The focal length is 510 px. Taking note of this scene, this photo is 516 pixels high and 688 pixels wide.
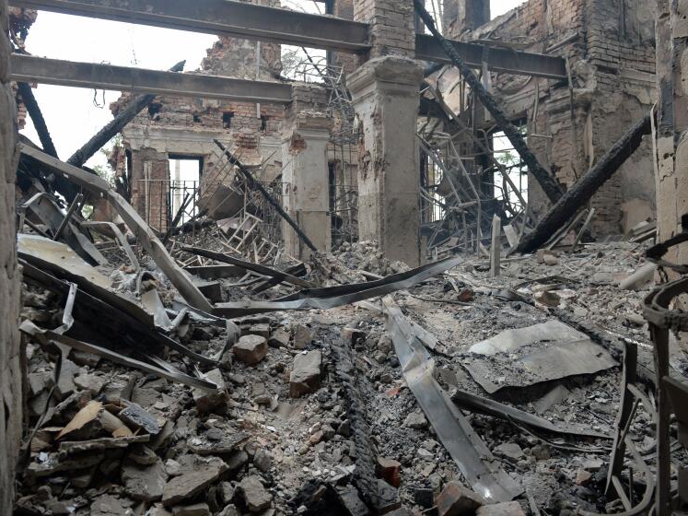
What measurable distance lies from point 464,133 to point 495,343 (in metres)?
10.5

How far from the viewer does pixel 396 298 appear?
17.5ft

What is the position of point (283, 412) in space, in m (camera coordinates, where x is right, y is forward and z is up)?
(-0.37, 3.07, -0.93)

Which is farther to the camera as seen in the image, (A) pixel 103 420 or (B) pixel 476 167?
(B) pixel 476 167

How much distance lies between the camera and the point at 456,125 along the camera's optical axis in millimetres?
13935

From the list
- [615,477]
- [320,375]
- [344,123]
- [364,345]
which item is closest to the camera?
[615,477]

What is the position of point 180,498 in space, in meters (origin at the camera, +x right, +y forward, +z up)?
(-0.67, 2.08, -0.98)

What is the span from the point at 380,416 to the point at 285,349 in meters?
0.96

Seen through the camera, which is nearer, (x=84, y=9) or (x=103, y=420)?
(x=103, y=420)

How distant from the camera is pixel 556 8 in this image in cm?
1136

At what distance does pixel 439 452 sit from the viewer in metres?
2.79

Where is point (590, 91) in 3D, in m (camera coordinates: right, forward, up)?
(5.02, 10.59, 3.38)

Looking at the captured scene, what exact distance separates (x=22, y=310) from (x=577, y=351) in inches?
144

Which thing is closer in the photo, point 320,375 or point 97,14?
point 320,375

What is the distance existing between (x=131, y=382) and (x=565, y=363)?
2831 mm

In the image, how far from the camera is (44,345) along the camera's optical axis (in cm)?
247

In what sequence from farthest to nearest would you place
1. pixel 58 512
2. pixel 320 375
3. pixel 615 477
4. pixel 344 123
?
pixel 344 123 → pixel 320 375 → pixel 615 477 → pixel 58 512

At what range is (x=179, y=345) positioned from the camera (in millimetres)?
3049

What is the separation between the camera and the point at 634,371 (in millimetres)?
2340

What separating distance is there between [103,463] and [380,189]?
17.2ft

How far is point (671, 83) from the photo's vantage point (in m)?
3.77

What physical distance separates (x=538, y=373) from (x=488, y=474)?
3.72 ft

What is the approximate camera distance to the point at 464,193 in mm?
12902
